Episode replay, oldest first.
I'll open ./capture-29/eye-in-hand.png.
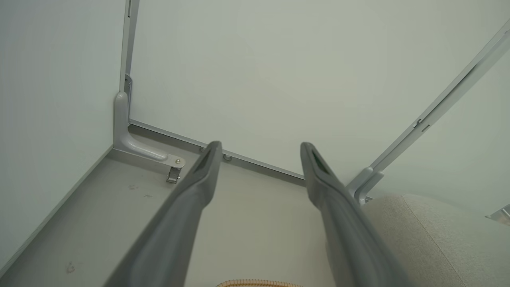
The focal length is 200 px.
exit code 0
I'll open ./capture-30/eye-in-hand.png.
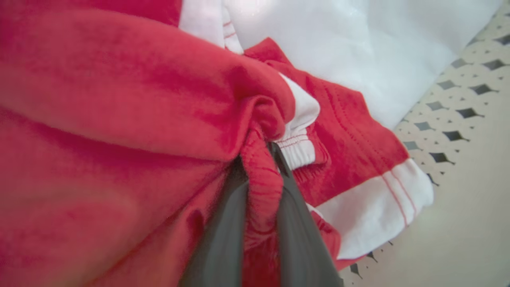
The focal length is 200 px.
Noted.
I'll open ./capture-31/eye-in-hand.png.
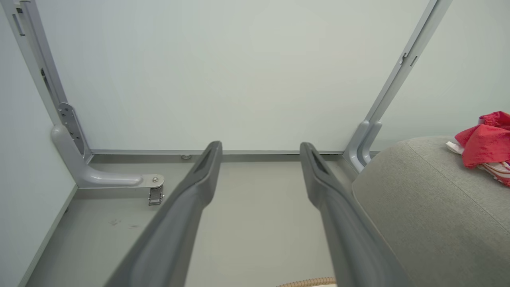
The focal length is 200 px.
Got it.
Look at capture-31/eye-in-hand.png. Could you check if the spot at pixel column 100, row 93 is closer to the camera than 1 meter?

yes

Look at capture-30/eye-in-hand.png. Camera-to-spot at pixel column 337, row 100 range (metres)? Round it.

That's 0.11 meters.

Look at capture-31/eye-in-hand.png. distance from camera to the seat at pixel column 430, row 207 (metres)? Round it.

Estimated at 0.39 meters.

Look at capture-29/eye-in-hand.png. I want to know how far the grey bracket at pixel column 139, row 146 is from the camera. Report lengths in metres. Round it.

The depth is 0.58 meters.

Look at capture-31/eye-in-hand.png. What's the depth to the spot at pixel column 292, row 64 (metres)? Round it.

Approximately 0.56 meters.

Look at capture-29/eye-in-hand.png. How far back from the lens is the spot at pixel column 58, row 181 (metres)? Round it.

The depth is 0.37 meters.

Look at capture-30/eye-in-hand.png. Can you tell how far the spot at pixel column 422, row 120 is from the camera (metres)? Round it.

I'd estimate 0.11 meters.

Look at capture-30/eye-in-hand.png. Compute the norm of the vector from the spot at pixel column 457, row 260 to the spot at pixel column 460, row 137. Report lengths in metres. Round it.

It comes to 0.06 meters.

